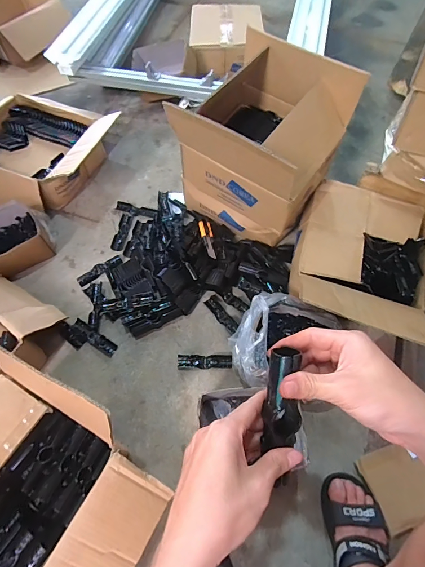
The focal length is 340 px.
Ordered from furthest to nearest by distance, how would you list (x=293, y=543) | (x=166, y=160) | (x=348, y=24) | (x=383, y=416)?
(x=348, y=24), (x=166, y=160), (x=293, y=543), (x=383, y=416)

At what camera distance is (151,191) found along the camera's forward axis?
109.2cm

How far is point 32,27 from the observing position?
1.332m

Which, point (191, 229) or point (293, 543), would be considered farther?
point (191, 229)

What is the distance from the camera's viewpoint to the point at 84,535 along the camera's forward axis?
552mm

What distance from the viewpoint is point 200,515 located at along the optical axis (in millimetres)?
253

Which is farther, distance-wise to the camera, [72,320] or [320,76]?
[72,320]

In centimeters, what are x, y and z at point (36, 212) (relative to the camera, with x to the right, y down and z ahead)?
(-52.1, -20.9, 100.3)

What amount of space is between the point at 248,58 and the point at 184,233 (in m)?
0.454

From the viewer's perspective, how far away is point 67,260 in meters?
0.966

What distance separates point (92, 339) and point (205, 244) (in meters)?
0.373

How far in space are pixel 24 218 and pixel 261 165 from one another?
72.1 centimetres

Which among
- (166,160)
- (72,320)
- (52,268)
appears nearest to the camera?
(72,320)

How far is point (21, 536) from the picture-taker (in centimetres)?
57.1

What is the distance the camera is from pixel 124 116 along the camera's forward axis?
1.270 metres

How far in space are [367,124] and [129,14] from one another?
1052mm

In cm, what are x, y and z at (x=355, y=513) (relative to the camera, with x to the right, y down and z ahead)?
(26.6, 42.7, 62.8)

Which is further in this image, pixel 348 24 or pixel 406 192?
pixel 348 24

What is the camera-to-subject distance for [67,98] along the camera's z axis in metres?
1.284

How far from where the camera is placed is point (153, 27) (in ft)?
5.291

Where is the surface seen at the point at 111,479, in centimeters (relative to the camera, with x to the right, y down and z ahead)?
(-17.4, 33.9, 58.5)

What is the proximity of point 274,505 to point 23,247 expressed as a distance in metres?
0.855

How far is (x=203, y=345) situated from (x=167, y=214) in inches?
16.43
